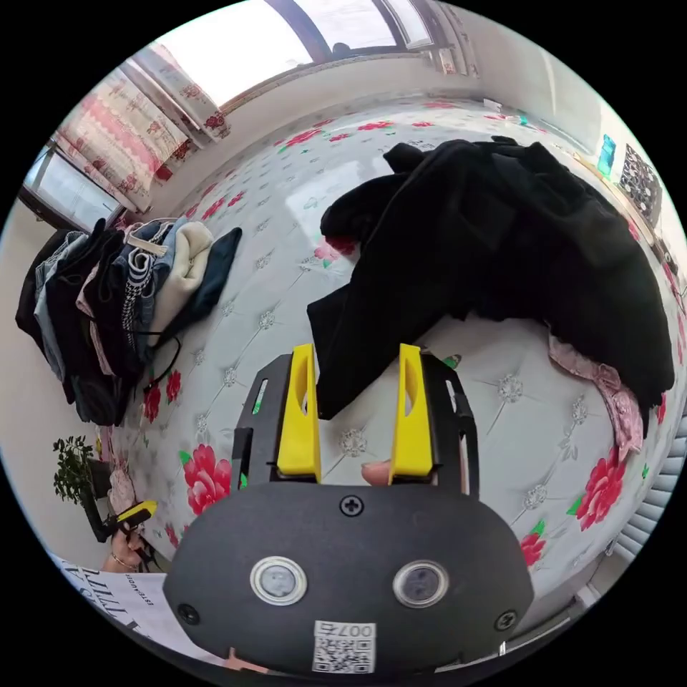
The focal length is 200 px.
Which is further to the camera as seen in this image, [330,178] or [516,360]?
[330,178]

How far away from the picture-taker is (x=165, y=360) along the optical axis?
16.92 inches

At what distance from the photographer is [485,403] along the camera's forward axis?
189 millimetres

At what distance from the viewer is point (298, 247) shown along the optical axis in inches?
13.94

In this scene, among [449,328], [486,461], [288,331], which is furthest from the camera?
[288,331]

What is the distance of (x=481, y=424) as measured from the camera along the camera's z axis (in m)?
0.183

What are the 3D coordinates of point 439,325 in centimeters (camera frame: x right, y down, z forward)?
(11.7, -3.1, 23.2)

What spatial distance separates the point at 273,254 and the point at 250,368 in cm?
23.7

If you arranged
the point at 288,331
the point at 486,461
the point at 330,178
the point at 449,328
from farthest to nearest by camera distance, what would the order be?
the point at 330,178 → the point at 288,331 → the point at 449,328 → the point at 486,461

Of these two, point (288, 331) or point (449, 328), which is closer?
point (449, 328)

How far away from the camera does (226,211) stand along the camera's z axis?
1.883 ft

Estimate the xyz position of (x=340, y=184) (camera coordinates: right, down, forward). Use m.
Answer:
(-0.012, -0.400, 0.387)

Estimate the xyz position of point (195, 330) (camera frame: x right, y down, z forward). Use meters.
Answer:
(-0.358, -0.048, 0.402)

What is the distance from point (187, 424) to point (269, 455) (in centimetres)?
43.0

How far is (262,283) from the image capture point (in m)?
0.356

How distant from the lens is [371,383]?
0.776 ft

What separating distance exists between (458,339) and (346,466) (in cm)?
20.3

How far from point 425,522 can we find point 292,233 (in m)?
0.465

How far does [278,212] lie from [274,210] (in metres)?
0.023

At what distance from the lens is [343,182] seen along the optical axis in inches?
15.22

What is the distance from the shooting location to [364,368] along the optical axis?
219 millimetres
